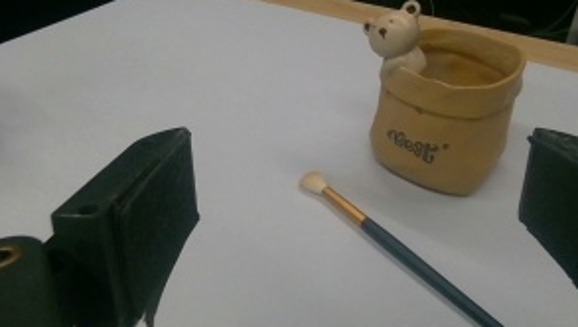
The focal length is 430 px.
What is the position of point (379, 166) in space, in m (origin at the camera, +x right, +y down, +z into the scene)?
(0.061, 0.002, 0.282)

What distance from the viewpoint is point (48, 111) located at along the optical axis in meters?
0.384

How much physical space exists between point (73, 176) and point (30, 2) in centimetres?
54.3

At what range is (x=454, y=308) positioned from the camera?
7.96 inches

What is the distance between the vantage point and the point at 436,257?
224mm

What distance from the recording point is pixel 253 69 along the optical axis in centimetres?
40.2

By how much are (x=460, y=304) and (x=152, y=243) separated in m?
0.168

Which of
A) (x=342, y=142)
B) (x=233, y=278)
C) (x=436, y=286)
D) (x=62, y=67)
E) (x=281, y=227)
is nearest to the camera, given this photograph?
(x=436, y=286)

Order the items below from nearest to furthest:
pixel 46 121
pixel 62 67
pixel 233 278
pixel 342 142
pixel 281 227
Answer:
pixel 233 278, pixel 281 227, pixel 342 142, pixel 46 121, pixel 62 67

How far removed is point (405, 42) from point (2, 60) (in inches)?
17.54

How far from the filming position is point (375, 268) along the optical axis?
0.225m

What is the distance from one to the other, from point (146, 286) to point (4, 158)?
0.322 meters

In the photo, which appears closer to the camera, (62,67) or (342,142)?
(342,142)

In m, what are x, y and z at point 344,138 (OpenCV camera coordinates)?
(0.040, -0.018, 0.308)

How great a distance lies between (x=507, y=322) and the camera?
0.634 feet

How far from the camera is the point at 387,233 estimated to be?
232 millimetres

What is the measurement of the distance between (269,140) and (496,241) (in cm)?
16.6

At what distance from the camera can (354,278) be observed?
0.222 meters

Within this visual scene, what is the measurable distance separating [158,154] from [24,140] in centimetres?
32.6

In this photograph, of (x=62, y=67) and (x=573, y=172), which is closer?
(x=573, y=172)

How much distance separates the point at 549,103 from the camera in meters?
0.312

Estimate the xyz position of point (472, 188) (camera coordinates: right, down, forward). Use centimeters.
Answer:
(10.8, 1.5, 24.6)

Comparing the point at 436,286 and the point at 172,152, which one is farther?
the point at 436,286
